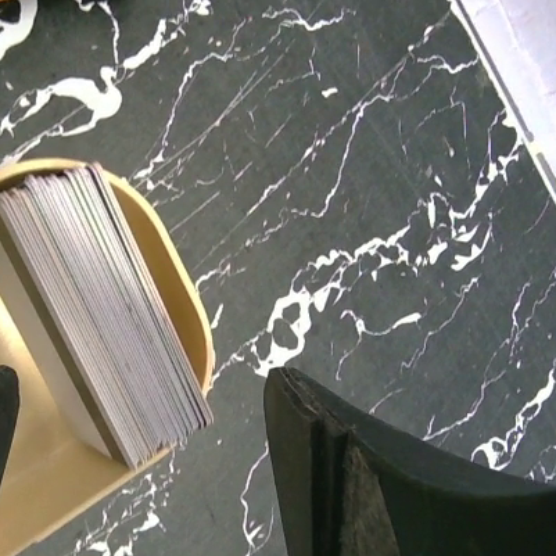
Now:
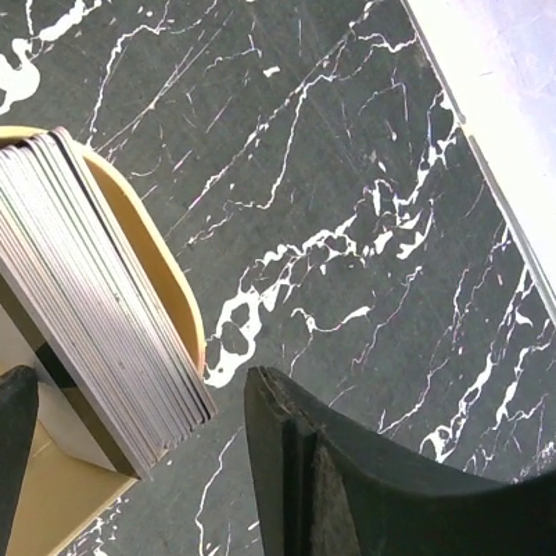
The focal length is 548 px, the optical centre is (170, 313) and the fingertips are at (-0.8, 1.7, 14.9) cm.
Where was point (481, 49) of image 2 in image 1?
[547, 68]
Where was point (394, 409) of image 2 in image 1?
[444, 416]
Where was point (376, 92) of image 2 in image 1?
[434, 110]
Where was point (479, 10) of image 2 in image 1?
[544, 31]
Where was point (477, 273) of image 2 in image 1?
[539, 289]
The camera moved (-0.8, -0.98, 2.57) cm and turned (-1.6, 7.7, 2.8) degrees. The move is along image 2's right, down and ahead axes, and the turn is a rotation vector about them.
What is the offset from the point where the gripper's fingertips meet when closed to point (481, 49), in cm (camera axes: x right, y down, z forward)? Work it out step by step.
Match in image 1: (547, 68)
Lens distortion: small
Corrected for the turn = (547, 68) rotated by (1.6, -7.7, -2.8) degrees = (440, 54)
Parallax in x = 440 − 481 = -41 px
Pixels from centre = 440 − 170 = 270 px
Depth = (focal length × move right − pixels from centre × move ahead) / parallax = (548 × (-0.8) − 270 × 2.57) / (-41) = (-438.4 − 693.9) / (-41) = -1132.3 / (-41) = 27.6 cm
Right of the camera ≈ 16.0 cm
Down from the camera ≈ -13.5 cm
Offset = (right, down, depth) − fingertips = (16.0, -13.5, 27.6) − (-0.8, 1.7, 14.9) = (16.8, -15.2, 12.7) cm
Is that point where the fingertips would close? no
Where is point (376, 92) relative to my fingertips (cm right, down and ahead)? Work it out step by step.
Match in image 1: (434, 110)
Lens distortion: small
Corrected for the turn = (434, 110) rotated by (1.6, -7.7, -2.8) degrees = (341, 93)
Parallax in x = 341 − 376 = -35 px
Pixels from centre = 341 − 170 = 171 px
Depth = (focal length × move right − pixels from centre × move ahead) / parallax = (548 × (-0.8) − 171 × 2.57) / (-35) = (-438.4 − 439.47) / (-35) = -877.87 / (-35) = 25.1 cm
Right of the camera ≈ 9.6 cm
Down from the camera ≈ -10.2 cm
Offset = (right, down, depth) − fingertips = (9.6, -10.2, 25.1) − (-0.8, 1.7, 14.9) = (10.4, -11.9, 10.2) cm
Is that point where the fingertips would close? no
